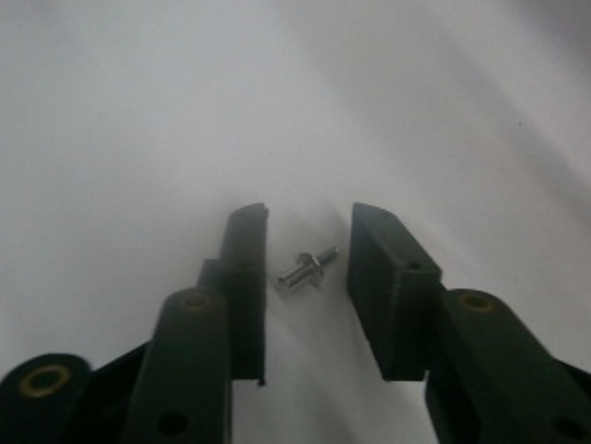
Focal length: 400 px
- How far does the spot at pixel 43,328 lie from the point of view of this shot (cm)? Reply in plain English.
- In camera coordinates, the spot at pixel 43,328 has a depth of 10.5 cm.
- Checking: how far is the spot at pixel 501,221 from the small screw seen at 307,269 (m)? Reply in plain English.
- distance from the spot at pixel 501,221 to the small screw seen at 307,269 is roughly 0.057 m
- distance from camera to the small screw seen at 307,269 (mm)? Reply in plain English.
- The distance between the lens and the small screw seen at 307,269 is 109 mm.
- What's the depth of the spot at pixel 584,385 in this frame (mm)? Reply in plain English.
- From the lens, the spot at pixel 584,385 is about 63 mm away.
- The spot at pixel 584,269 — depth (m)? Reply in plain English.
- Seen from the camera, the spot at pixel 584,269 lies at a depth of 0.114 m.
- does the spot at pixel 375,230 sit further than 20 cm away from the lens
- nope
